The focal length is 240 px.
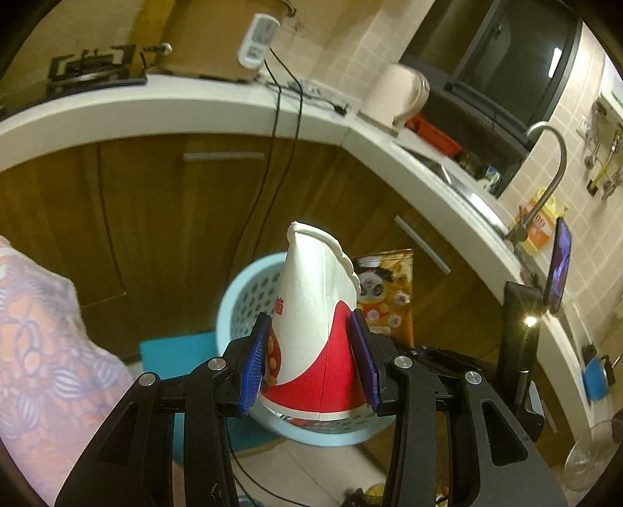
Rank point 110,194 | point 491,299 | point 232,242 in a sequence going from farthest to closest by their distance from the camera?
1. point 232,242
2. point 491,299
3. point 110,194

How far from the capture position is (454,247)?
1.140 feet

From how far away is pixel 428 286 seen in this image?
1.344 feet

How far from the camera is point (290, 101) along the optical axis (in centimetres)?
37.6

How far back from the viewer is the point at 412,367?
70 millimetres

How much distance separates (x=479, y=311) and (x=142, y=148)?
1.913 ft

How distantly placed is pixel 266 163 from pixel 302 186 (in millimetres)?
128

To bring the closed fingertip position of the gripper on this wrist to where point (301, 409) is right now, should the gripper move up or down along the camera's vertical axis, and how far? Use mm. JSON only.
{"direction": "down", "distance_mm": 21}

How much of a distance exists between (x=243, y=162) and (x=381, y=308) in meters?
0.321

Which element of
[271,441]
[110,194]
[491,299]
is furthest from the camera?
[271,441]

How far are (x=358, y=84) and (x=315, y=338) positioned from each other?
1.053 meters

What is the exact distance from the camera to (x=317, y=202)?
574 millimetres

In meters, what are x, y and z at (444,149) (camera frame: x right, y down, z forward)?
(0.516, -0.426, 0.757)

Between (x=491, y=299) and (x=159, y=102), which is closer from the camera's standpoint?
(x=159, y=102)

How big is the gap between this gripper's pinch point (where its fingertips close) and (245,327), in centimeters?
28.3

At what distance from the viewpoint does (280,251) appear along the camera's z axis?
67.0 centimetres

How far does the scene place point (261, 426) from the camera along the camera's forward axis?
0.369m

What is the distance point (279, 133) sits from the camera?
35.1 centimetres

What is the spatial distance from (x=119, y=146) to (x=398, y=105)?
28.11 inches

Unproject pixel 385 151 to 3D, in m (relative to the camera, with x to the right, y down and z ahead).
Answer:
(0.137, -0.198, 0.395)

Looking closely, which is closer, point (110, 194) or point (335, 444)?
point (335, 444)

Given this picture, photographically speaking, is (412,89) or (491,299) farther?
(412,89)

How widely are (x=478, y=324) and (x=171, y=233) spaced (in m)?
0.582

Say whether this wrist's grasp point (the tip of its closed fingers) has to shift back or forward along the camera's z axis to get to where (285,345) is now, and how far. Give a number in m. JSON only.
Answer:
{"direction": "back", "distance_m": 0.047}

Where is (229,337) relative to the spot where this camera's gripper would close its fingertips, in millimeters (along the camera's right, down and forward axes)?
(-84, 47, 97)

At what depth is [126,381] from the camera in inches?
5.36

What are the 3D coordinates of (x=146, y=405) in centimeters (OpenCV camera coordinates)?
(-4.7, 4.2, 4.7)
